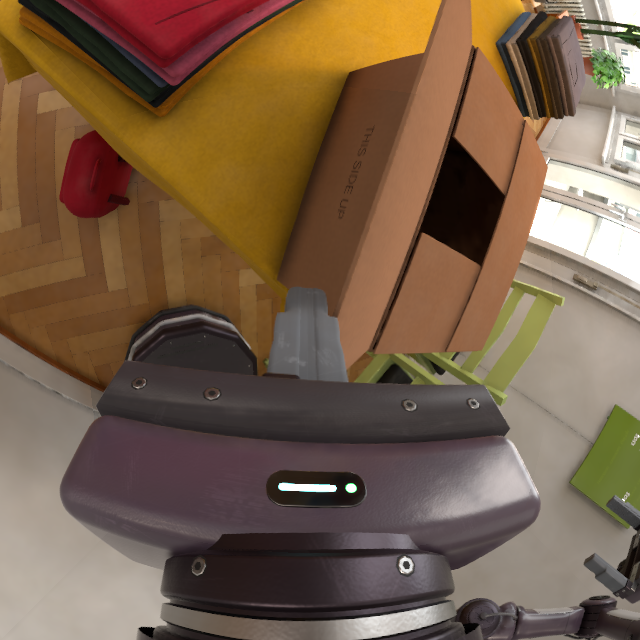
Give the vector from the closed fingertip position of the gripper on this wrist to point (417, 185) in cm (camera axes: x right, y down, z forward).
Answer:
(7.5, -8.4, 2.0)

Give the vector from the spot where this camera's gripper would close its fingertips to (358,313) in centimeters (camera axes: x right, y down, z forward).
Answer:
(3.1, 0.5, 1.5)

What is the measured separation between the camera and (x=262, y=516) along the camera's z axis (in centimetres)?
4.4

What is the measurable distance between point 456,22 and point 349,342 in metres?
0.24

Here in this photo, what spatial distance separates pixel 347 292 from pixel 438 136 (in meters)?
0.16

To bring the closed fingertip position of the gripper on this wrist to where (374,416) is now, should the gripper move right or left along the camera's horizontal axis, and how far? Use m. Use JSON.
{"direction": "right", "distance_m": 0.021}

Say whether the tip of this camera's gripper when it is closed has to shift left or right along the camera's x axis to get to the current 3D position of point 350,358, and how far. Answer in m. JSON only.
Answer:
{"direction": "right", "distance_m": 0.031}

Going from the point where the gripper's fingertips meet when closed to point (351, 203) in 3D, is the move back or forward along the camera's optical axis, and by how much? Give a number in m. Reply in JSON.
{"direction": "forward", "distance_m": 0.157}

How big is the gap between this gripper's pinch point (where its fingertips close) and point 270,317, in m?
1.21

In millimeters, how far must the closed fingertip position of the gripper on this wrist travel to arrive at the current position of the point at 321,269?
199

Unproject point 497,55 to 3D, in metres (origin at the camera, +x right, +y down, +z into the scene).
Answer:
(0.467, -0.696, 0.456)

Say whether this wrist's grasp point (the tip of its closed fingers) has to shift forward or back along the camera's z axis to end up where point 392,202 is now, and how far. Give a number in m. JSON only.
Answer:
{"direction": "back", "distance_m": 0.019}

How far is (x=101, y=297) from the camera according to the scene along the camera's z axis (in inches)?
35.08

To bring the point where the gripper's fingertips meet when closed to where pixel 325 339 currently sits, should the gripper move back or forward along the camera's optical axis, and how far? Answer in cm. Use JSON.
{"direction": "back", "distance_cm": 4.6}

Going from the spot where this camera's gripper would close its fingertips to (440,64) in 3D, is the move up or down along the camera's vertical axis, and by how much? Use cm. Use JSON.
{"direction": "up", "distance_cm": 14.3}

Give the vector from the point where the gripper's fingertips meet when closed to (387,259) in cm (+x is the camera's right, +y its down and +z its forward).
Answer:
(5.2, -3.1, 2.6)

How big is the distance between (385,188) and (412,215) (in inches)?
3.72

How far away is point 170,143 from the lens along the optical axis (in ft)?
0.91

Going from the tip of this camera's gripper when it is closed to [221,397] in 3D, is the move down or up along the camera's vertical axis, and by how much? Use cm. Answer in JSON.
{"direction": "down", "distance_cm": 2.8}

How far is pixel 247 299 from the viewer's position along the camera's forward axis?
124.9cm
